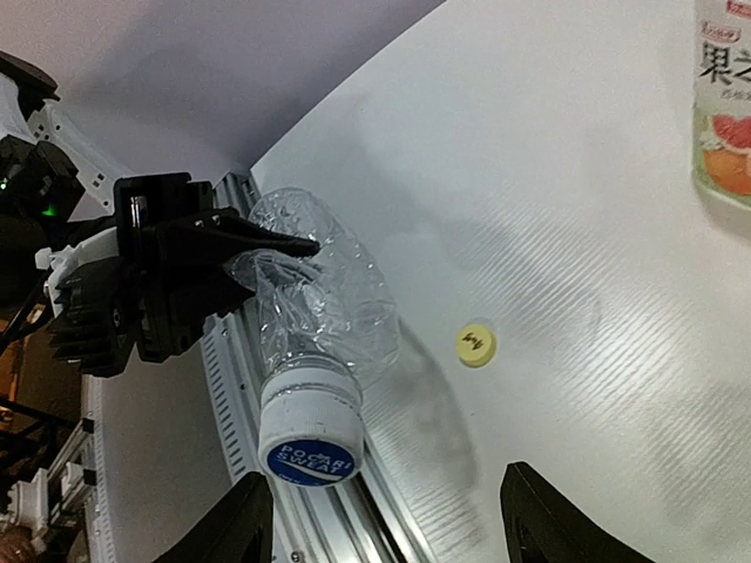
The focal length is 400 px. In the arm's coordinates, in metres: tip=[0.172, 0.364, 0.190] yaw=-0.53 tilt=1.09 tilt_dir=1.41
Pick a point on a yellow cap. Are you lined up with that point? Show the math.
Yellow cap: at (475, 340)
Going straight down, the gripper lands at: (534, 475)
Offset right in the image ≈ -0.030 m
Offset up in the image ≈ 0.103 m
Image right, in the arm's axes = (cos(yaw), sin(yaw)) = (cos(-0.53), sin(-0.53)) = (0.863, -0.506)
Image up, in the arm's axes = (-sin(yaw), cos(yaw)) = (0.506, 0.863)
Move = offset right × image right + offset up × image up = -0.030 × (0.863, -0.506) + 0.103 × (0.506, 0.863) = (0.026, 0.104) m
Goal = tip + move = (0.172, 0.364) + (0.026, 0.104) = (0.198, 0.468) m
Distance to move = √(0.026² + 0.104²) = 0.107 m
Lined up (within 0.02 m)? 0.107 ≥ 0.02, so no
